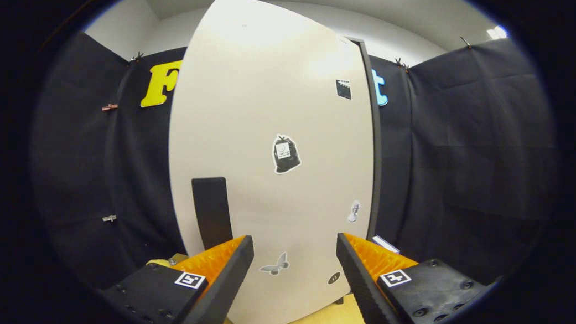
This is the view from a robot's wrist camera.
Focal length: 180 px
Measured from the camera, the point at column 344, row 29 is 846 mm away.
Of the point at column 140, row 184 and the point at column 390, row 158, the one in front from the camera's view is the point at column 140, row 184.
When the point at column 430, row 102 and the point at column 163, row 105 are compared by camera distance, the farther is the point at column 430, row 102.
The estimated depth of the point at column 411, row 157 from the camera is 915 mm.
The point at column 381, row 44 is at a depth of 884 mm.
